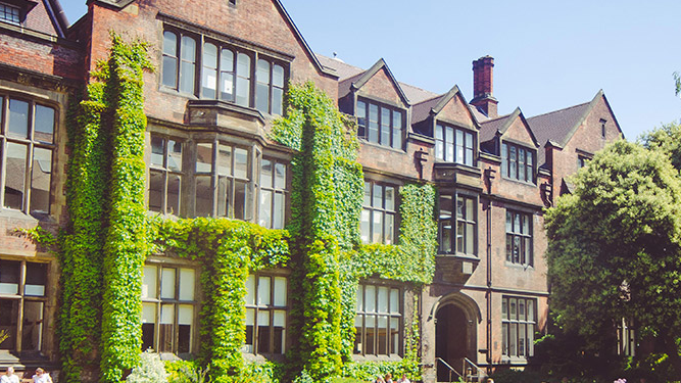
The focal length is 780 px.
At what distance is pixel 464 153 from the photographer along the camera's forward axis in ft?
111

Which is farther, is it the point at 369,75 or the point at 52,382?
the point at 369,75

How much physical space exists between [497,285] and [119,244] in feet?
58.1

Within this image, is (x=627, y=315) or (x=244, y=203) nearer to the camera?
(x=244, y=203)

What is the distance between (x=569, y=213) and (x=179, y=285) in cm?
1625

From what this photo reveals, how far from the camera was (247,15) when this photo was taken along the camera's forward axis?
26751mm

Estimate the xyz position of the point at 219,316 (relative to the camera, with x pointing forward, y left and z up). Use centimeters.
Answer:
(2360, 365, -375)

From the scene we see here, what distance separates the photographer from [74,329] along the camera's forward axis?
21.5 m

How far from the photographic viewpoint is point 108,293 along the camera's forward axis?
21804 mm

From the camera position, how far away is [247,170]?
2509 cm

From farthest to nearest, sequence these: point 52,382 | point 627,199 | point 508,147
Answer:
point 508,147 → point 627,199 → point 52,382

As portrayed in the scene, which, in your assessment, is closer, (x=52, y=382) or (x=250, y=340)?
(x=52, y=382)

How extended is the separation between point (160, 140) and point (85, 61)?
312 cm

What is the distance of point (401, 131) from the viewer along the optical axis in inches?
1239

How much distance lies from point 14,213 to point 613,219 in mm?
20898

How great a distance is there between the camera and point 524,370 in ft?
107

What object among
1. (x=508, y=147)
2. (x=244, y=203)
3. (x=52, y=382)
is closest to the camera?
(x=52, y=382)

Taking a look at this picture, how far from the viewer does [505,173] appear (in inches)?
1409

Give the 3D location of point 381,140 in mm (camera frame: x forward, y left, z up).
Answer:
(30743, -1603, 1999)

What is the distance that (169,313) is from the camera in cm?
2372

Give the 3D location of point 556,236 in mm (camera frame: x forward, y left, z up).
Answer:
(32311, -8970, -1862)

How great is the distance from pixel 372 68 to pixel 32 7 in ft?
41.6

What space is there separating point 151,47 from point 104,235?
5945 mm
